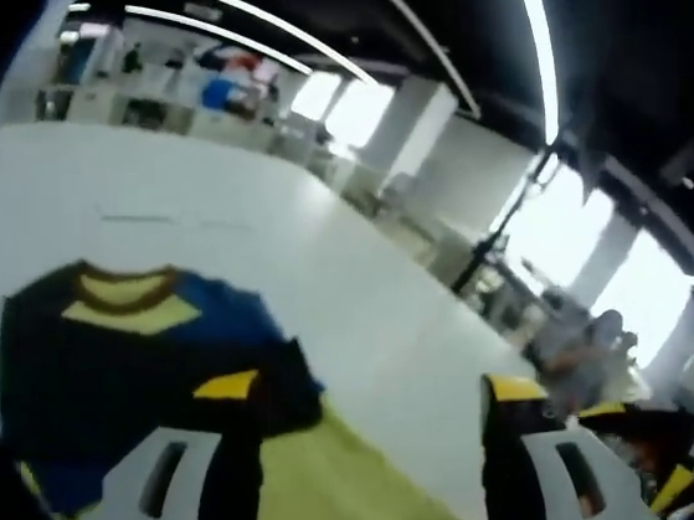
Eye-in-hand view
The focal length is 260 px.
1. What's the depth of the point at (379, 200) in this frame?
386 cm
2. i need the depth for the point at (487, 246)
78 cm
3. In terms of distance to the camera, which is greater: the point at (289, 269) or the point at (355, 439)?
The point at (289, 269)
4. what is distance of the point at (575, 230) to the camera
323 cm
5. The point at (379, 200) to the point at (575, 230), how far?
346 cm
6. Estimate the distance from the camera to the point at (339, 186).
318 cm
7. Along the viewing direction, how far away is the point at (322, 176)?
236 cm
